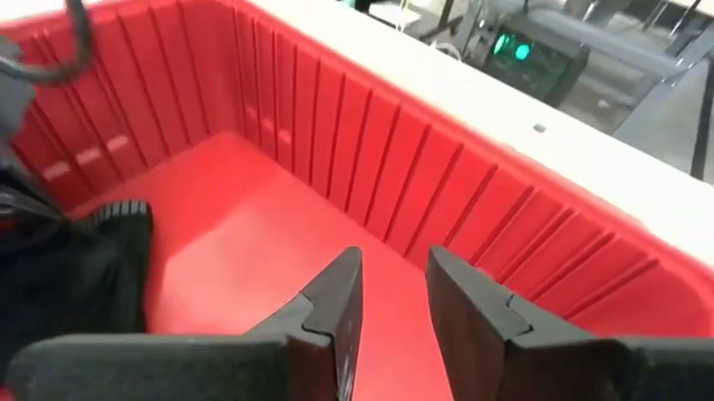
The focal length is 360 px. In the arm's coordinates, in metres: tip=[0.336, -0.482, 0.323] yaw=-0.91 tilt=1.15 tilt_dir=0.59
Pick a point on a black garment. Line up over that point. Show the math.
Black garment: at (73, 274)
Spot straight below the gripper: below the picture
Error right in the picture: about -0.230 m
Error up in the picture: about 0.113 m
Picture right, in the arm's axes = (cos(yaw), sin(yaw)) = (cos(-0.91), sin(-0.91)) = (0.614, -0.790)
Picture up, in the arm's axes = (-sin(yaw), cos(yaw)) = (0.790, 0.614)
Move = error right * picture right + error up * picture up = -0.230 * (0.614, -0.790) + 0.113 * (0.790, 0.614) = (-0.052, 0.251) m
New position = tip + move = (0.336, -0.482) + (-0.052, 0.251) = (0.284, -0.231) m
Distance to move = sqrt((-0.052)^2 + 0.251^2) = 0.256 m
Lined up already (within 0.02 m)? 0.256 >= 0.02, so no
